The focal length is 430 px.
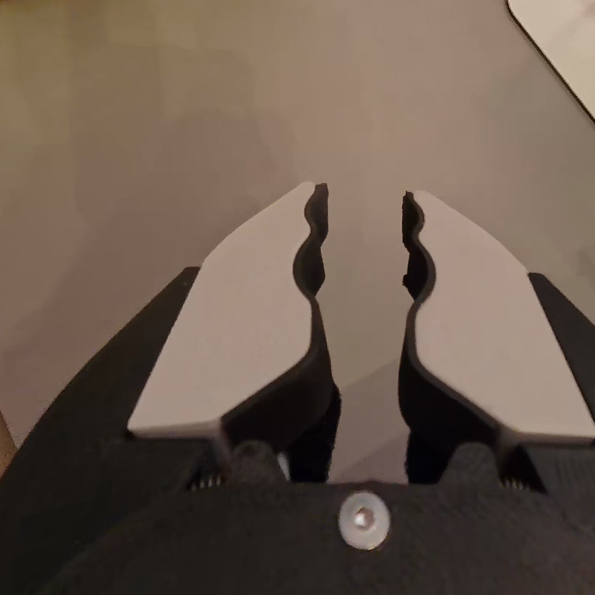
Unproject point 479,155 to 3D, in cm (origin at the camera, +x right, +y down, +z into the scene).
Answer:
(12.9, -10.0, 27.2)

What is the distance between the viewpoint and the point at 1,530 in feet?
0.206

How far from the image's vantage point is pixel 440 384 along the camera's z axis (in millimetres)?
69

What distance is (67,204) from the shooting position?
0.253 metres

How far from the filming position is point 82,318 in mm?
247

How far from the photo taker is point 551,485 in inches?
2.24

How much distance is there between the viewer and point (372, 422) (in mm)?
247

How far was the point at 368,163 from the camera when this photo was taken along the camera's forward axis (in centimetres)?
26.7

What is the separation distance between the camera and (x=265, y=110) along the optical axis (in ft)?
0.879

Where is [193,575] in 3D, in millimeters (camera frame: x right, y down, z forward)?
(-10, 28, 52)

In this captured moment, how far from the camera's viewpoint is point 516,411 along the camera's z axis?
6.5cm
